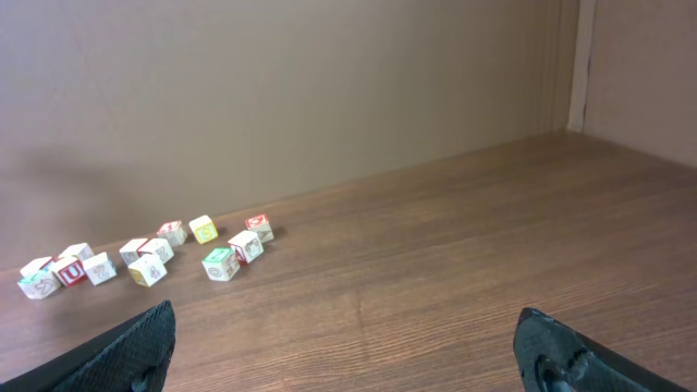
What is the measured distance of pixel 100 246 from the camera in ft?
1.980

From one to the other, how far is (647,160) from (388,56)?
408 millimetres

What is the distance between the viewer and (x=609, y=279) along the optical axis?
12.75 inches

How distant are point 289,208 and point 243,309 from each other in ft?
0.751

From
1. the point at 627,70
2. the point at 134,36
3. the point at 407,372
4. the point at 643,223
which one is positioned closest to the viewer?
the point at 407,372

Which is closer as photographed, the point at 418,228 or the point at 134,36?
the point at 418,228

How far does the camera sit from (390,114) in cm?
59.8

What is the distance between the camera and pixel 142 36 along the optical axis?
0.494m

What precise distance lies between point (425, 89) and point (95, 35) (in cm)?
49.4

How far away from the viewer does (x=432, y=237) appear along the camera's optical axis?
43.4 centimetres

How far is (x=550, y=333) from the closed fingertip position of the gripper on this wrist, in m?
0.049

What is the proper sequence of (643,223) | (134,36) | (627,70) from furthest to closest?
1. (627,70)
2. (134,36)
3. (643,223)

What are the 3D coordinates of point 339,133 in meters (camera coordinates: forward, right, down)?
(0.598, -0.010, -0.104)

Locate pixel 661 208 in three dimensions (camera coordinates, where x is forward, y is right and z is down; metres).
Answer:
(0.402, 0.364, 0.016)

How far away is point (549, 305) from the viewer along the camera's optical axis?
0.310 metres

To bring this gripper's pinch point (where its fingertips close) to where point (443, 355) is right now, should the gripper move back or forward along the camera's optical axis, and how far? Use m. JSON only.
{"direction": "forward", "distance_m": 0.192}

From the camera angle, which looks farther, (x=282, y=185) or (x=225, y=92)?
(x=282, y=185)

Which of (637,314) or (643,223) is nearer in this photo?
(637,314)

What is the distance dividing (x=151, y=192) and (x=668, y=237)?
69.5 centimetres

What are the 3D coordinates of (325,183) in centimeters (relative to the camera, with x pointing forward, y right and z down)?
(63.2, -3.6, -2.0)

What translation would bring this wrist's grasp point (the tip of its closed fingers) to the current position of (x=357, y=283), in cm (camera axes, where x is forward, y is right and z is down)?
(29.2, 1.4, 6.2)

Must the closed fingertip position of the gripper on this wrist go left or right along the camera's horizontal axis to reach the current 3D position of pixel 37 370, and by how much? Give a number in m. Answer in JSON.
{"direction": "left", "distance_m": 0.053}

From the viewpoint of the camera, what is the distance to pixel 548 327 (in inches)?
3.16

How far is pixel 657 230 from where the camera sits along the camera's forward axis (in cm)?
37.0

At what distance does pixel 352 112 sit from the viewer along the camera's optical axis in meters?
0.587

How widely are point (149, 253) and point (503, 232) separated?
46.6 cm

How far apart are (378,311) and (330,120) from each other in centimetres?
34.4
